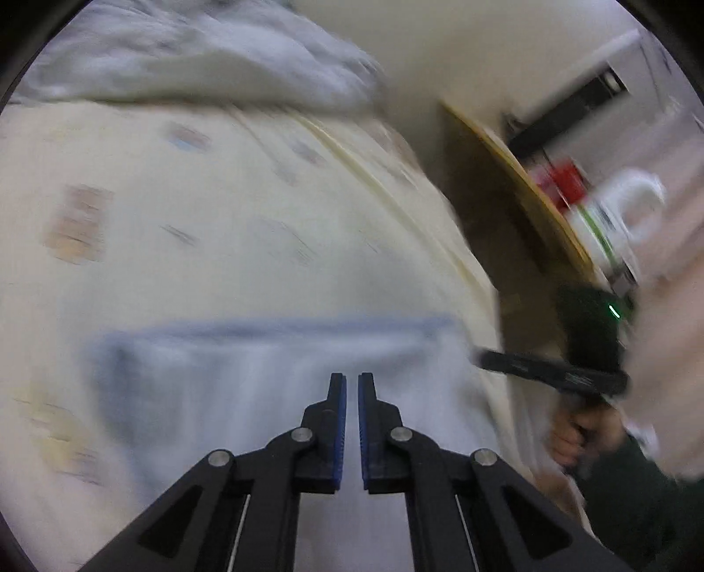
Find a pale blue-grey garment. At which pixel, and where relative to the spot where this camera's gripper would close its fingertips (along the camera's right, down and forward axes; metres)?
(264, 379), offset (-0.042, 0.000, -0.005)

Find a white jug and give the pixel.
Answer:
(634,211)

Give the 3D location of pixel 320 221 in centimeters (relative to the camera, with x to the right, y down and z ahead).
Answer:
(-2.4, -6.8, 20.6)

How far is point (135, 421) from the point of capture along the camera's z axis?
3.16 inches

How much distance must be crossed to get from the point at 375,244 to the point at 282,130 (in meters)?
0.164

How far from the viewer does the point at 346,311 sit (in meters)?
0.178

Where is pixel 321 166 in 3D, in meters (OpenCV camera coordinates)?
(-0.030, -0.139, 0.244)

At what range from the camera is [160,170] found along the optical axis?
0.452 feet

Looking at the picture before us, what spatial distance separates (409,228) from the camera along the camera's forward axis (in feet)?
0.909

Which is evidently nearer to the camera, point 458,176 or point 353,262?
point 353,262

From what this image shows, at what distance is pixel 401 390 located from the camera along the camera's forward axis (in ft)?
0.554

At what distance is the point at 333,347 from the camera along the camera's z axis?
0.517 feet

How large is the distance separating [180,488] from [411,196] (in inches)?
14.00

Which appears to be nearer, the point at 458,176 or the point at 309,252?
the point at 309,252

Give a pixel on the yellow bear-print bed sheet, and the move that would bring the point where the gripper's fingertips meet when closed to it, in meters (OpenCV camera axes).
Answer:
(220, 229), offset (-0.080, -0.083, 0.019)

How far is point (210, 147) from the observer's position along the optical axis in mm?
172

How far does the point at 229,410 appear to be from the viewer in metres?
0.108

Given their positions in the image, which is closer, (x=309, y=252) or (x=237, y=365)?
(x=237, y=365)

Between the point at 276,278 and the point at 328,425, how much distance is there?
0.098 m

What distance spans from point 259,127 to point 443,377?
11.32 inches
